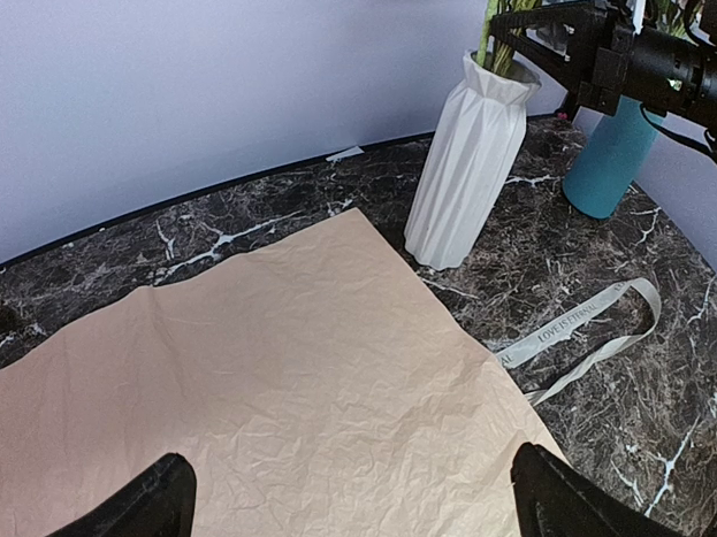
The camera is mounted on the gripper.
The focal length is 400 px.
Which is farther from the spot the photo was taken from, point (647, 389) or point (6, 348)?
=> point (647, 389)
Say the depth of point (581, 208). Roughly is fine.
=> approx. 548mm
What depth would a depth sensor at the camera report for point (414, 127)? Roughly is fine.
=> approx. 625mm
